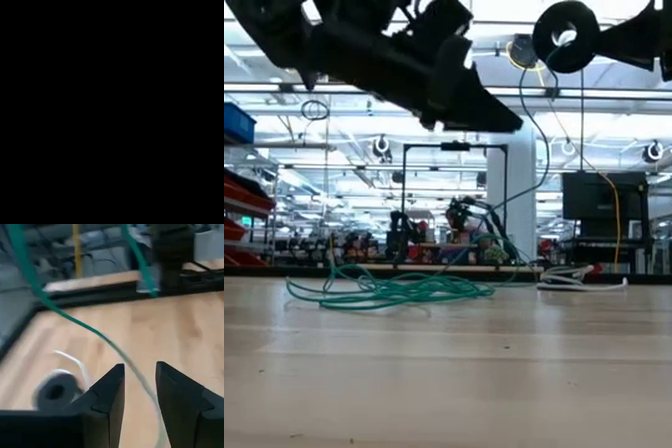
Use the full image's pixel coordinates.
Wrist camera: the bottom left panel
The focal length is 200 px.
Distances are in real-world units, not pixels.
The estimated distance from the spot at pixel (53, 249) to the spot at pixel (148, 411) is 236.0 centimetres.
Weighing the spot at pixel (89, 368) against the spot at pixel (19, 329) for camera distance, the nearer is the spot at pixel (89, 368).
The spot at pixel (53, 249) is at a depth of 225.9 centimetres.
